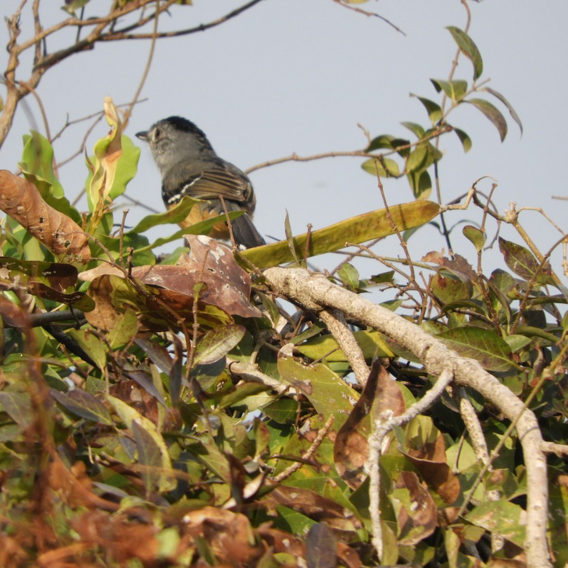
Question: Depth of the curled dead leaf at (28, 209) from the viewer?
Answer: Roughly 761 mm from the viewpoint.

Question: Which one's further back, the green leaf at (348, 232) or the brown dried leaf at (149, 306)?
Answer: It would be the green leaf.

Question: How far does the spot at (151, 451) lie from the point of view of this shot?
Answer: It's about 549 mm away.

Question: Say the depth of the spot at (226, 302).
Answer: Estimated at 713 mm.

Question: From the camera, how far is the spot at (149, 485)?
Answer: I'd estimate 540 mm.

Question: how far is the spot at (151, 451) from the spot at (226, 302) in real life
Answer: About 182 mm.

